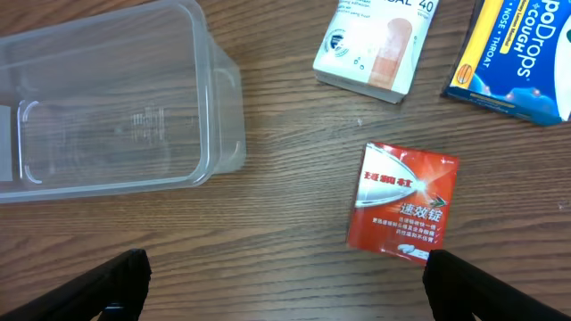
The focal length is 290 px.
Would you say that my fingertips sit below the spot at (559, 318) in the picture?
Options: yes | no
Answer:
no
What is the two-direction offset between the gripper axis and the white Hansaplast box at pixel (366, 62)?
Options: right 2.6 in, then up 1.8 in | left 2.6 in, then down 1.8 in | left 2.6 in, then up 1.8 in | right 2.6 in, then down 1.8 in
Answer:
right 2.6 in, then up 1.8 in
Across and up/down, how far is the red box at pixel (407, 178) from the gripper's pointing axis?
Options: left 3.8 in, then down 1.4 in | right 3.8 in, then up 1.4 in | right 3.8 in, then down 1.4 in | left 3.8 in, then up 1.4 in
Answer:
right 3.8 in, then down 1.4 in
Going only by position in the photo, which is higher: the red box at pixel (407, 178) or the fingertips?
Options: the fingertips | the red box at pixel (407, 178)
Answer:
the red box at pixel (407, 178)
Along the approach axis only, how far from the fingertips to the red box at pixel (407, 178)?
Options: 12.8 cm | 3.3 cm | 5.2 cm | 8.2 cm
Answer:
12.8 cm
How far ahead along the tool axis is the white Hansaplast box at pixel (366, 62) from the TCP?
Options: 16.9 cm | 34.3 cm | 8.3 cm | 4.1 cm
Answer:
16.9 cm
